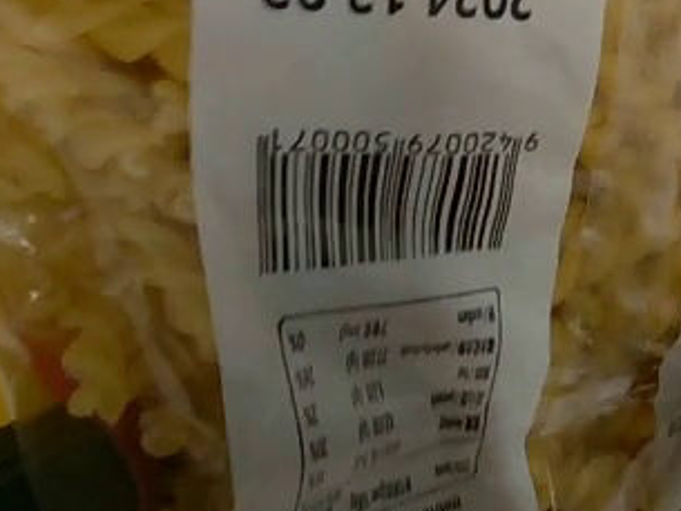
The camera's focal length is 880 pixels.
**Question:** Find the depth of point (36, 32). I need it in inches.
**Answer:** 3.5 in.

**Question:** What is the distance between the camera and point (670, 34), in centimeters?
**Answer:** 10.9 cm.

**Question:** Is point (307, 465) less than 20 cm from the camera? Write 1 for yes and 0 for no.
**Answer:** 1

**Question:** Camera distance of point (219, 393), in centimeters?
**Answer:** 10.1 cm.

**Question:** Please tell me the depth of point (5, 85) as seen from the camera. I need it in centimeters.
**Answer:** 9.0 cm.

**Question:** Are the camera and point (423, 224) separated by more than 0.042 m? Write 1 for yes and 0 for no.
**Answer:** 1

